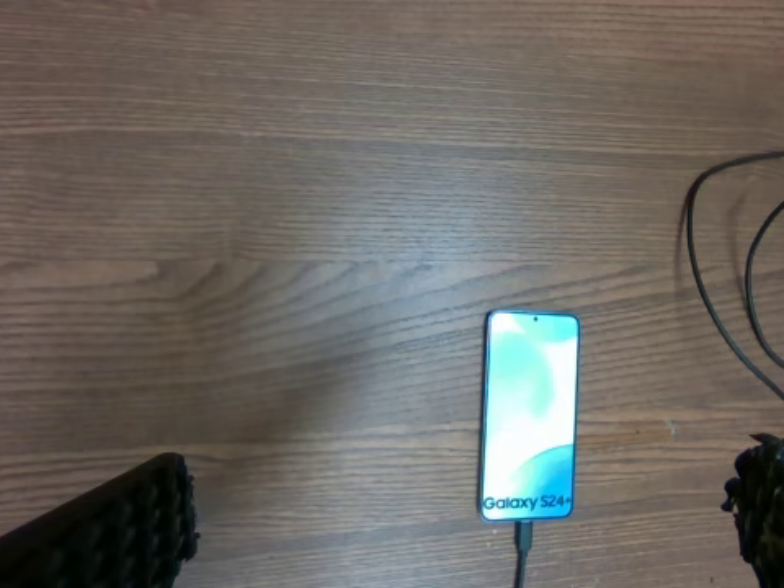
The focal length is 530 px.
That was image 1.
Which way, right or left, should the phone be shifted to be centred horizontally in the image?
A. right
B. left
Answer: B.
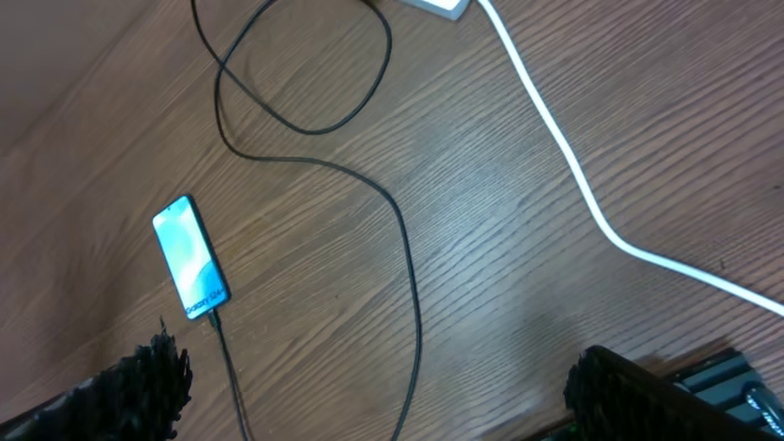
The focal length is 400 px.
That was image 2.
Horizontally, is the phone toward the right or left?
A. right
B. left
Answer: B.
